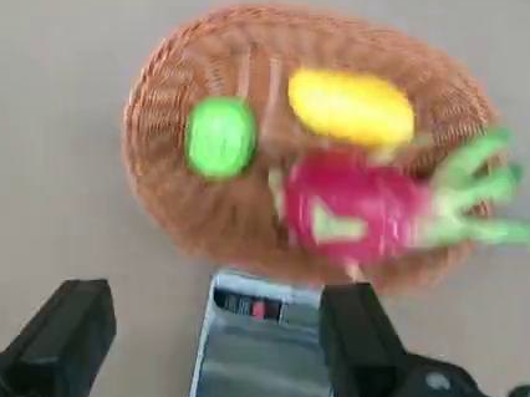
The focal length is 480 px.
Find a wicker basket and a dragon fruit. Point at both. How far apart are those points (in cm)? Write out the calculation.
Wicker basket: pixel (241, 49), depth ≈ 47.0 cm
Dragon fruit: pixel (352, 209), depth ≈ 38.0 cm
Gap in the image plane ≈ 16.9 cm
Depth gap = 47.0 − 38.0 = 9.0 cm
Straight-line distance = √(gap in the image plane² + depth gap²) = √(16.9² + 9.0²) = 19.1 cm
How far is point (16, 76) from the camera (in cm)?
49.7
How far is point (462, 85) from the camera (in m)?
0.427
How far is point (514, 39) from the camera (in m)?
0.481
